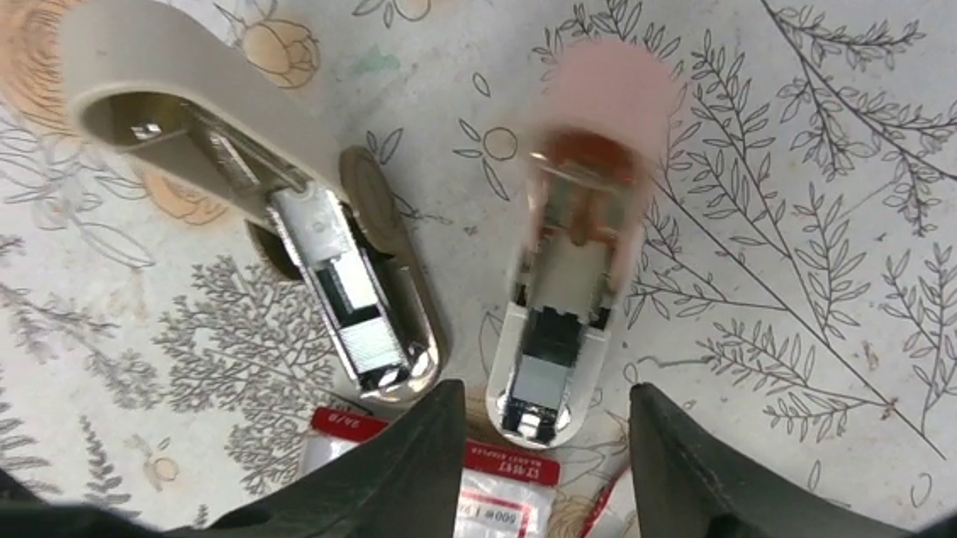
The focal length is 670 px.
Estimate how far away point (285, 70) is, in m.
0.162
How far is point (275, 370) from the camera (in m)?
0.186
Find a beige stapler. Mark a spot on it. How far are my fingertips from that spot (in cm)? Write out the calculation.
Where the fingertips would meet: pixel (545, 398), depth ≈ 14.9 cm
Beige stapler: pixel (156, 90), depth ≈ 9.7 cm
Forward = object depth − fingertip depth = 9.7 − 14.9 = -5.2 cm
Right of the fingertips ≈ -5.7 cm
Down from the fingertips ≈ -5.2 cm
Total distance = √(forward² + right² + down²) = √((-5.2)² + (-5.7)² + (-5.2)²) = 9.3 cm
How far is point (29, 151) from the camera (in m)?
0.171
